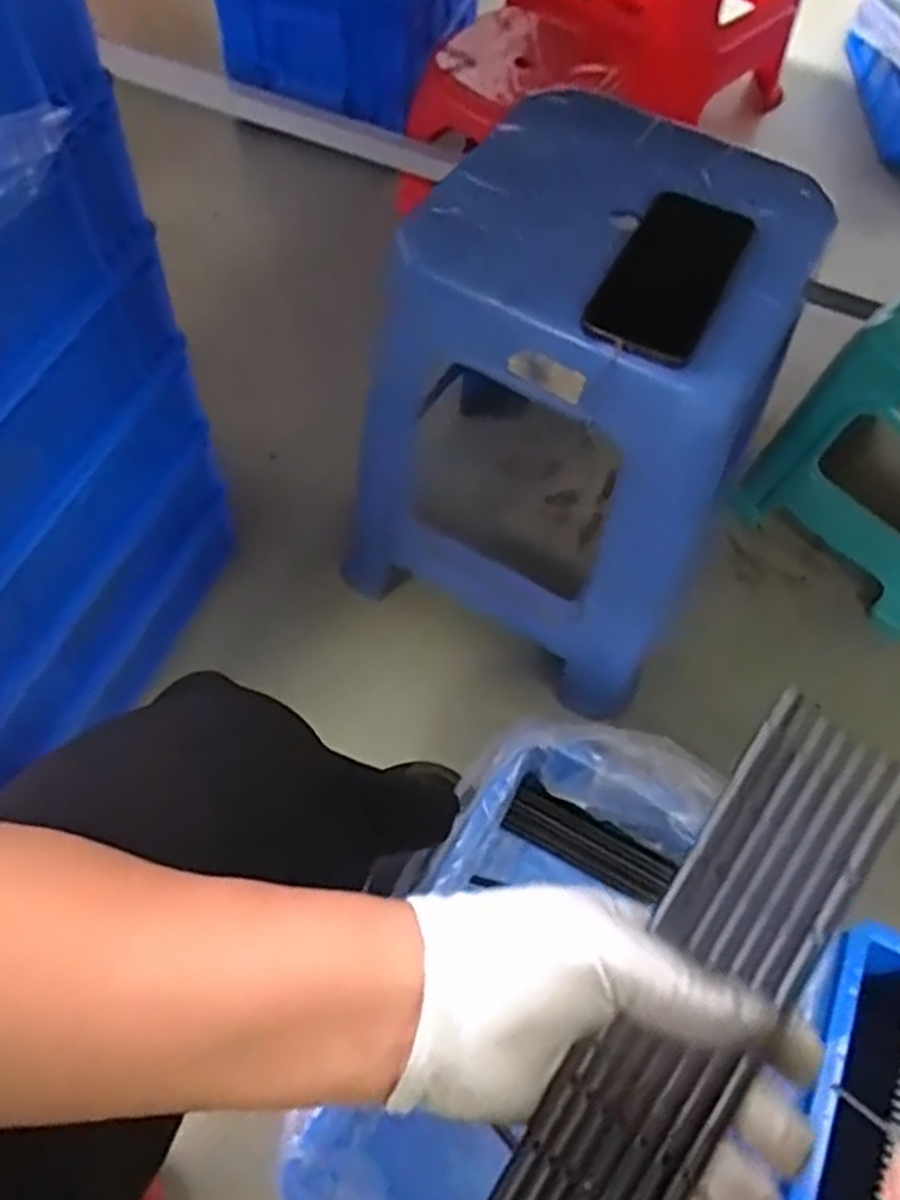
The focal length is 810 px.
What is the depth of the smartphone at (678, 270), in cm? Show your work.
Edge pixels: (703, 201), (628, 352)
Physical size across the line of sight ≈ 11.3 cm
Size in pixels = √((703 − 628)² + (352 − 201)²) = 169 px
Depth = focal length × physical size / size in pixels = 810 × 11.3 / 169 = 54.2 cm
